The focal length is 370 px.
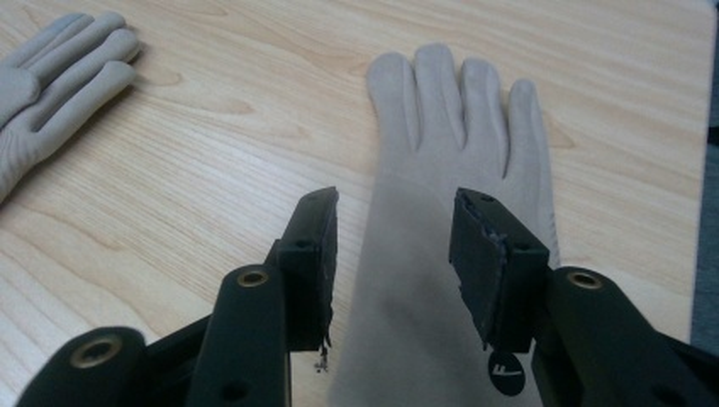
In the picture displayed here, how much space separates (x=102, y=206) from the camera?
0.564ft

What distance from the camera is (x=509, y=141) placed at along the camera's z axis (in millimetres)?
185

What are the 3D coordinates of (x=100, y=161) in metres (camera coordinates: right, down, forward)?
(-0.130, -0.021, 0.185)

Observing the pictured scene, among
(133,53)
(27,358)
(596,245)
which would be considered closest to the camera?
(27,358)

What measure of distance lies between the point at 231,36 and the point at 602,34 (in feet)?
0.793

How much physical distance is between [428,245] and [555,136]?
10.3cm

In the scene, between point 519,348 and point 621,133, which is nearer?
point 519,348

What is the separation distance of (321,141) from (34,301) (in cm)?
14.1

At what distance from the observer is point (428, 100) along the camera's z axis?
0.625 ft

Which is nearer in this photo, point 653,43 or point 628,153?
point 628,153

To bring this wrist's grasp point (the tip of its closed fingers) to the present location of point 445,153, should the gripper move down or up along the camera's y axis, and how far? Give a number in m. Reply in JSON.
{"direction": "up", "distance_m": 0.030}

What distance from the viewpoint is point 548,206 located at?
17.3 cm

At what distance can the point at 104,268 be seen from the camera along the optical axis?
157 millimetres

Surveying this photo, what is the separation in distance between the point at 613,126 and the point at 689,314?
101 millimetres

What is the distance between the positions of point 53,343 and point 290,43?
0.637 ft

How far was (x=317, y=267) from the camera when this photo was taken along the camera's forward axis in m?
0.073

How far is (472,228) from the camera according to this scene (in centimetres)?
8.8

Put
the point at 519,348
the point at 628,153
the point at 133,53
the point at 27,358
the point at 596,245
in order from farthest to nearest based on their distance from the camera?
the point at 133,53, the point at 628,153, the point at 596,245, the point at 27,358, the point at 519,348

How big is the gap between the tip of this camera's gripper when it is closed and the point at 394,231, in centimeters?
4.8

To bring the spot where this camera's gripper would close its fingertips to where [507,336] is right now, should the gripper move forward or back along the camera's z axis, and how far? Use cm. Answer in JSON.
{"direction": "back", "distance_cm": 3.7}

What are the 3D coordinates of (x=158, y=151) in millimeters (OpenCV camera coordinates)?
(-102, -26, 188)

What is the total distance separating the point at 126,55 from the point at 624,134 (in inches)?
11.10

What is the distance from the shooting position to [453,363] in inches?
4.75

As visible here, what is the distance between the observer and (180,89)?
8.26 inches

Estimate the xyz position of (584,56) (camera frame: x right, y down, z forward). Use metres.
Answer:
(0.141, -0.092, 0.230)

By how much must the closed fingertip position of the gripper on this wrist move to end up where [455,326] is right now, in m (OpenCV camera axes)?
(0.025, 0.037, 0.017)
